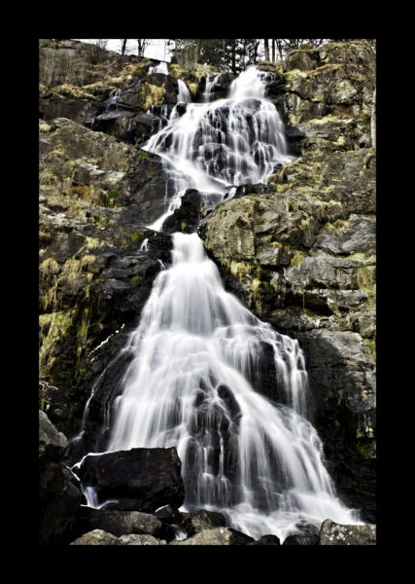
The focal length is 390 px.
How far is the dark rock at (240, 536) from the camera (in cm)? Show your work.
Edge pixels: (229, 538), (254, 539)
True size ~ 31.6 cm
Size in pixels = sqrt((254 - 229)**2 + (539 - 538)**2) = 25 px
Distance from the camera = focal length * true size / size in pixels = 390 * 31.6 / 25 = 493.0 cm
